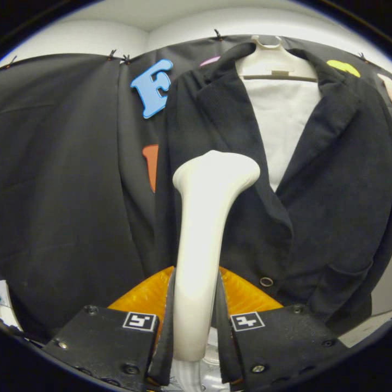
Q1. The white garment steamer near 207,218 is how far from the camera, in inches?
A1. Around 5.1 in.

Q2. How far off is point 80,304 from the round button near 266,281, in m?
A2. Around 1.027 m.

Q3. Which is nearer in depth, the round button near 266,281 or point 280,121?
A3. Point 280,121.

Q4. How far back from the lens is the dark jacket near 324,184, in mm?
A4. Around 185 mm.

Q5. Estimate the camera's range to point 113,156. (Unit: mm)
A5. Around 816 mm.

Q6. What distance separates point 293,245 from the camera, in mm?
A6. Around 218 mm.

